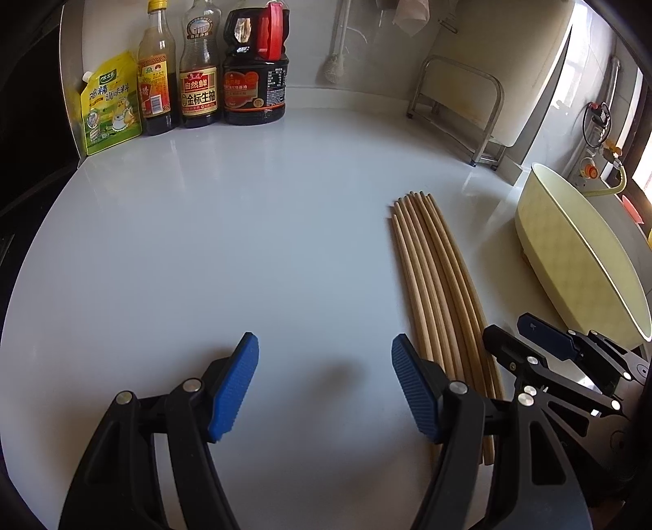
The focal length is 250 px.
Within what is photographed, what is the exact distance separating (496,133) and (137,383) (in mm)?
510

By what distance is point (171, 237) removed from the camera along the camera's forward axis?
0.169m

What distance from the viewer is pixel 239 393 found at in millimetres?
88

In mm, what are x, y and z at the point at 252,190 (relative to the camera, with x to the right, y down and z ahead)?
(-67, -76, 214)

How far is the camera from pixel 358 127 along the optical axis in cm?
35.6

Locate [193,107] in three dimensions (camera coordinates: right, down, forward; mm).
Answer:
(-198, -249, 276)

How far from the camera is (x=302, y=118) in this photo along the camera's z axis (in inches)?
13.92

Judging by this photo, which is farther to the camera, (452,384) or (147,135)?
(147,135)

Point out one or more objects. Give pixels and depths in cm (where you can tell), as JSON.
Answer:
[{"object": "yellow seasoning pouch", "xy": [108, 110]}, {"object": "metal rack", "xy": [461, 106], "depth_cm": 32.6}]

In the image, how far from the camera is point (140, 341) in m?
0.118

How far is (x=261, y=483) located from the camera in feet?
0.283

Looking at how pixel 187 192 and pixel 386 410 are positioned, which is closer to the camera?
pixel 386 410

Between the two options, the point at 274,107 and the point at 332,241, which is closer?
the point at 332,241

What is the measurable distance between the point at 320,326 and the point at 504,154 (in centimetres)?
46.7

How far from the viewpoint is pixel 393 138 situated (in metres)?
0.348

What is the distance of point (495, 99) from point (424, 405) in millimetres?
431

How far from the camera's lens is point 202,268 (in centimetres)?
15.7

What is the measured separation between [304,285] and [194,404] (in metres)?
0.106
